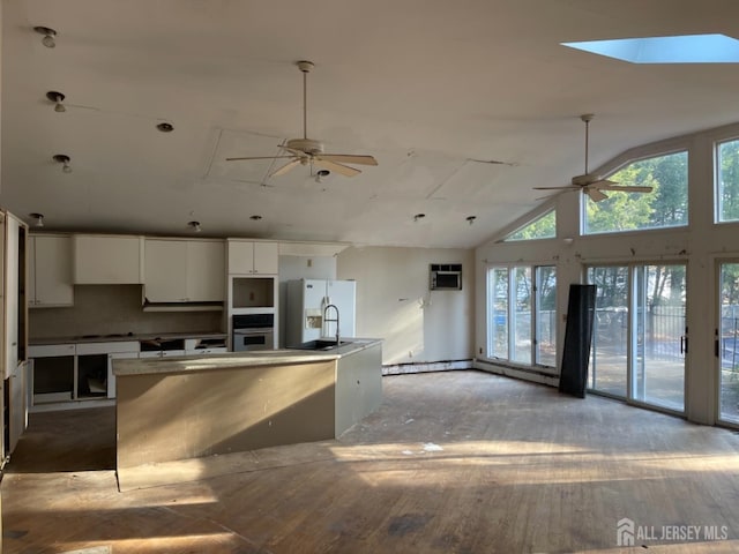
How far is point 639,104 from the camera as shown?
4590 millimetres

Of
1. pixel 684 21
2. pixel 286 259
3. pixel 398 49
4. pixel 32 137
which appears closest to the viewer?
pixel 684 21

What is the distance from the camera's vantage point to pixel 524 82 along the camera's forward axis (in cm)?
397

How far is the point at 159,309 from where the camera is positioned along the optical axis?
22.1 feet

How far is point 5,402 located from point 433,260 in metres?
6.28

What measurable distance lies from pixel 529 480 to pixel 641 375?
324cm

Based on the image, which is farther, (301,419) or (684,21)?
(301,419)

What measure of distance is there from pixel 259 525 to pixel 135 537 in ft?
2.39

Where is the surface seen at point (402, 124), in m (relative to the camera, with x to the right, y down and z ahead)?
(0.32, -1.49, 4.86)

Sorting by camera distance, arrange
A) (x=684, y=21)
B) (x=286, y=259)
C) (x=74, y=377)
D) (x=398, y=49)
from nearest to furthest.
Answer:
1. (x=684, y=21)
2. (x=398, y=49)
3. (x=74, y=377)
4. (x=286, y=259)

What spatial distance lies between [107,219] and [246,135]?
8.29ft

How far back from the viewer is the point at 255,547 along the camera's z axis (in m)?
2.91

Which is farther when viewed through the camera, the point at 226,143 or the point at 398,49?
the point at 226,143

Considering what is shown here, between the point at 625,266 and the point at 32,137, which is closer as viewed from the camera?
the point at 32,137

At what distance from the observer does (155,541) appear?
2965 millimetres

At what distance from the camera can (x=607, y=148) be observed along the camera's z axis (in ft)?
20.0

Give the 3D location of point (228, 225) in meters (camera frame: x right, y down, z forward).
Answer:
(-1.92, -0.70, 6.80)

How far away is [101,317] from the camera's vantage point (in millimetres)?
6590

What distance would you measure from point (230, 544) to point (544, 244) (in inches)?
243

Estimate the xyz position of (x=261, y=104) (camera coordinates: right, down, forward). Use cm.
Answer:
(-93, -149, 433)

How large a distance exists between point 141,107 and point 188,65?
2.93ft

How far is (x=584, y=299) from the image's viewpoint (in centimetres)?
692

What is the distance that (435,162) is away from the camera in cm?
584
